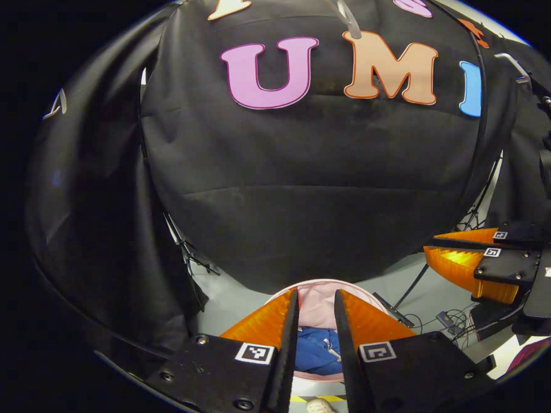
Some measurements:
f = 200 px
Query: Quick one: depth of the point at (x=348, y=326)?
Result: Around 85 mm
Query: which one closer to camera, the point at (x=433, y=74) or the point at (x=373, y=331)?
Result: The point at (x=373, y=331)
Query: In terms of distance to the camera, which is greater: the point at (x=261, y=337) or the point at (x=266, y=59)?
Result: The point at (x=266, y=59)
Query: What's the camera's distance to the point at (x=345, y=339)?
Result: Around 73 mm
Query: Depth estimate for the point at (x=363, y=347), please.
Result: Around 57 mm
